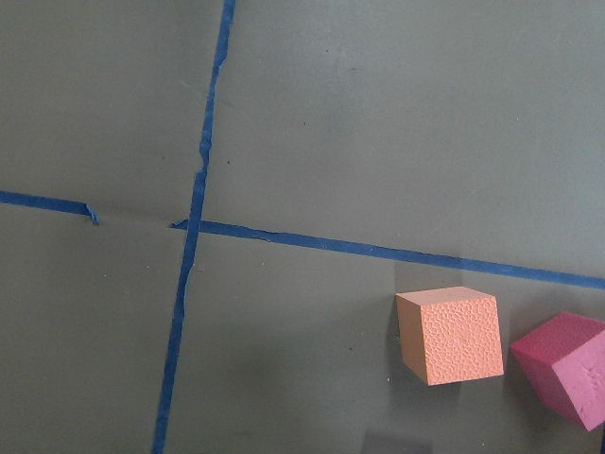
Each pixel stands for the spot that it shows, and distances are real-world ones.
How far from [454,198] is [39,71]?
14.50 inches

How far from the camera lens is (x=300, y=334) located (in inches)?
14.83

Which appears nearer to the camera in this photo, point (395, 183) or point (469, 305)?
point (469, 305)

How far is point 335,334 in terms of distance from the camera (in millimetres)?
379

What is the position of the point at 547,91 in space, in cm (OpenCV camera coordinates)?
(22.2, -12.2, 39.6)

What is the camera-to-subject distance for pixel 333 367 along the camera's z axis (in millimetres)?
379

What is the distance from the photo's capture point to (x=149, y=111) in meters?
0.367

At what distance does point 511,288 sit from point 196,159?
301mm

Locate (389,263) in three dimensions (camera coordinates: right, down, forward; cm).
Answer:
(7.6, 3.3, 38.3)

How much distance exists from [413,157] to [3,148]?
0.345 m

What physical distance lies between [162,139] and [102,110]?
0.177ft

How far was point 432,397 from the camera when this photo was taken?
386 millimetres

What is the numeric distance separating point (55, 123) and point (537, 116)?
0.419 meters

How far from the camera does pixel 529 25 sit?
0.395 meters

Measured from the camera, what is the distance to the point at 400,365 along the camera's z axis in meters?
0.383

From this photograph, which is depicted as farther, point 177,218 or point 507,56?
point 507,56

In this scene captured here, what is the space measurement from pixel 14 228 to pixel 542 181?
457 mm

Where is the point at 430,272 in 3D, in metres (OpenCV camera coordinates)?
(0.112, 0.042, 0.386)

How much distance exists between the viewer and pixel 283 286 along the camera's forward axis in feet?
1.233

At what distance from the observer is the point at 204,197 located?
0.371 metres

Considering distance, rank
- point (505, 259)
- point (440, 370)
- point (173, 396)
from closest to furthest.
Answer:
1. point (440, 370)
2. point (173, 396)
3. point (505, 259)

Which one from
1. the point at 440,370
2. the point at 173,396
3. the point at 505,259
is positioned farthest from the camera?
the point at 505,259
